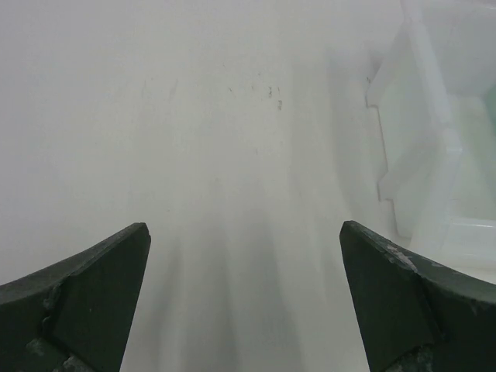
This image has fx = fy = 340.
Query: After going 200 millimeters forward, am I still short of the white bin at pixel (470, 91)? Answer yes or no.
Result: no
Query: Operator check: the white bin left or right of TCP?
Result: right
